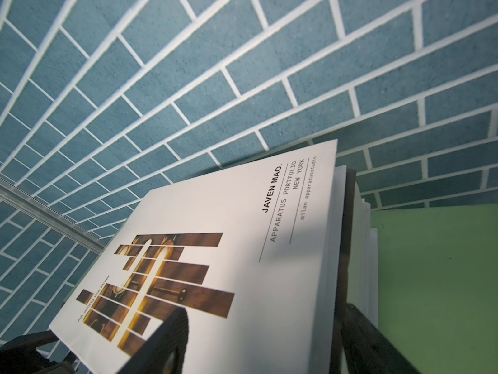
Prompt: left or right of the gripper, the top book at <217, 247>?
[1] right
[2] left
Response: [2] left

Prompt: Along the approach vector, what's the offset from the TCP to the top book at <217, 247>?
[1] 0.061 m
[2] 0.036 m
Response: [1] 0.061 m

